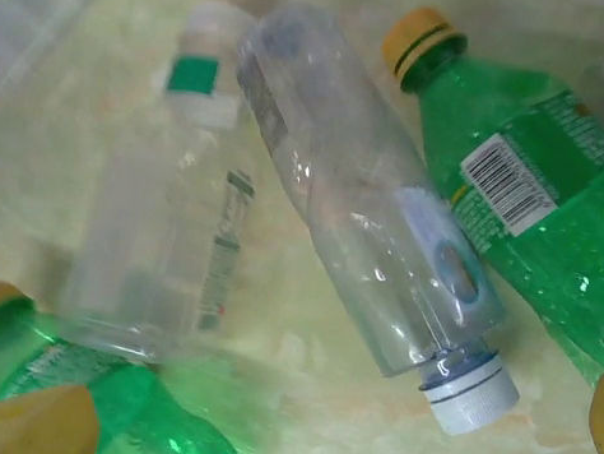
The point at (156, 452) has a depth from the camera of 21 cm.
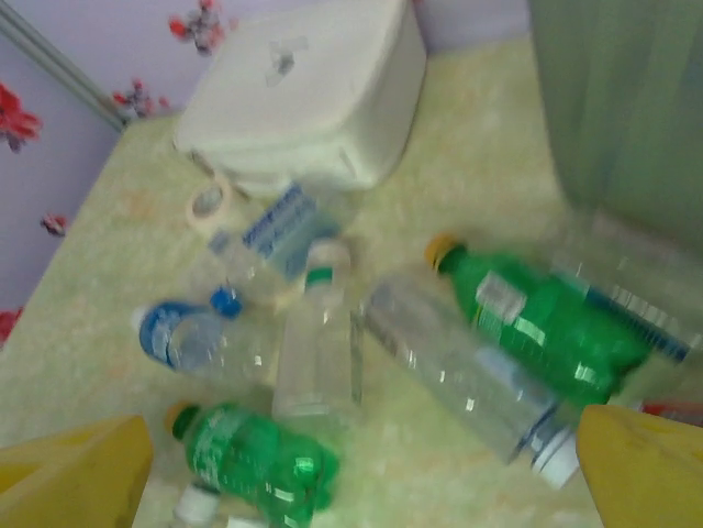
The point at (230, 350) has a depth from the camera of 38 cm.
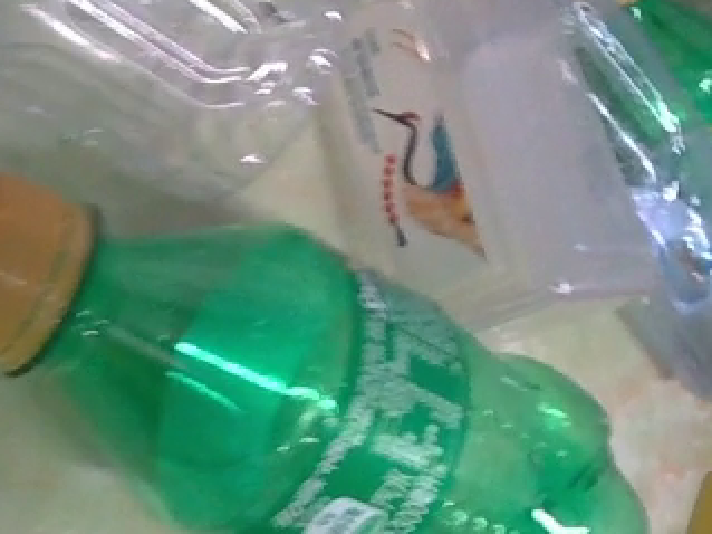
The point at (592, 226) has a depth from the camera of 22 cm.
